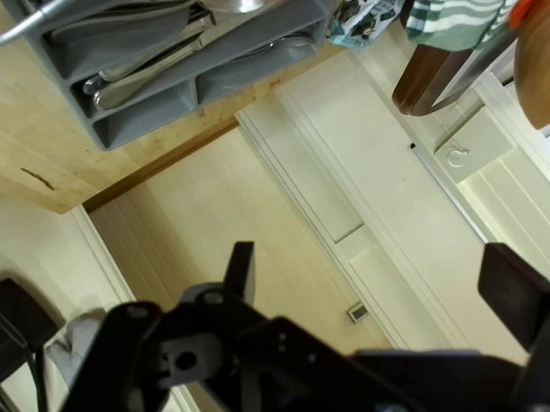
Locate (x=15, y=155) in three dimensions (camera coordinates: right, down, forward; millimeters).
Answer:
(-293, -57, 484)

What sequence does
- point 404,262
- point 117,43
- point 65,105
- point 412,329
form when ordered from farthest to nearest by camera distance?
point 412,329 → point 404,262 → point 65,105 → point 117,43

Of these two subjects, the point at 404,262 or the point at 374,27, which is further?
the point at 404,262

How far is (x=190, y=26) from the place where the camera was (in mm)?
379

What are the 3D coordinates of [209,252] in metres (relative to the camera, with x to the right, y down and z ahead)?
(-0.452, 0.319, 2.917)

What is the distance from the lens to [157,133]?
2.013 feet

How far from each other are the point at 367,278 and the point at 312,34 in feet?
6.162

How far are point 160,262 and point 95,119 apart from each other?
258.3cm

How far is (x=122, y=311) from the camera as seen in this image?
10.7 centimetres

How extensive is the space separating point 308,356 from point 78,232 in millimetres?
2068

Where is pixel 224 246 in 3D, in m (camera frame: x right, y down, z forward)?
(-0.350, 0.285, 2.921)

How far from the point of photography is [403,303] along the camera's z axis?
86.86 inches

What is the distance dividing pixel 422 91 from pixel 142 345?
0.606m

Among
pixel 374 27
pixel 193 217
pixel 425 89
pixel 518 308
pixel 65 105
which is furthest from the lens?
pixel 193 217

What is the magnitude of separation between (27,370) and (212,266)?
1.251m

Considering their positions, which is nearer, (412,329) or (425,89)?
(425,89)

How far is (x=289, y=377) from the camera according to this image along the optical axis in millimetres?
82

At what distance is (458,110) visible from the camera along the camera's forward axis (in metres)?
0.831

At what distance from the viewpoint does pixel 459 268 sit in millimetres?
1755

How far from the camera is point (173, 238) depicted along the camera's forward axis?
2.943 meters

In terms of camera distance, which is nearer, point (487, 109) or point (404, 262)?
point (487, 109)

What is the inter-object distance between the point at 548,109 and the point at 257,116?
159.7 centimetres

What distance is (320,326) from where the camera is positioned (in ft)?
9.146
